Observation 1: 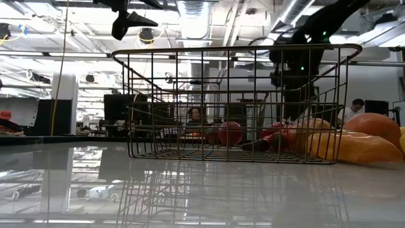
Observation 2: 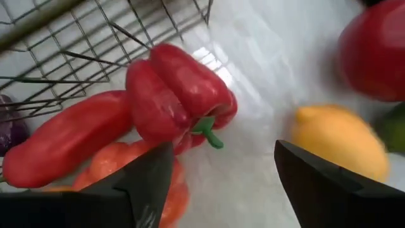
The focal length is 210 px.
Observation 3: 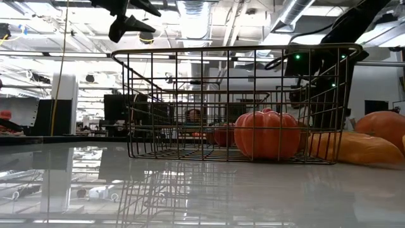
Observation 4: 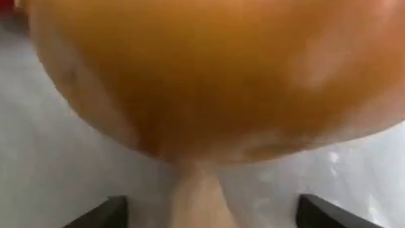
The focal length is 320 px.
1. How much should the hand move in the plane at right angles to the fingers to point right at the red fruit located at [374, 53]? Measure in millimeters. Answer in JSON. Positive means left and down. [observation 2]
{"left_mm": -102, "down_mm": -47}
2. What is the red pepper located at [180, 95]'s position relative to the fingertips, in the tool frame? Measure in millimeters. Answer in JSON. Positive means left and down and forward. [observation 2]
{"left_mm": 24, "down_mm": -23, "forward_mm": 25}
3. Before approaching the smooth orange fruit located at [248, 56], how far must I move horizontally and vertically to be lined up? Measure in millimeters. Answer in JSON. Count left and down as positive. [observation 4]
{"left_mm": -1, "down_mm": -52}
